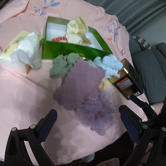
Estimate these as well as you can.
* **the olive-green cloth at <62, 66> camera distance:** 18.4 cm.
* **depth of the green box at <69, 51>:** 21.6 cm.
* **depth at the purple knitted cloth at <81, 83>:** 17.8 cm.
* **farther one between the cream-yellow cloth at <77, 29> and the light-blue fluffy cloth at <110, 65>:** The cream-yellow cloth.
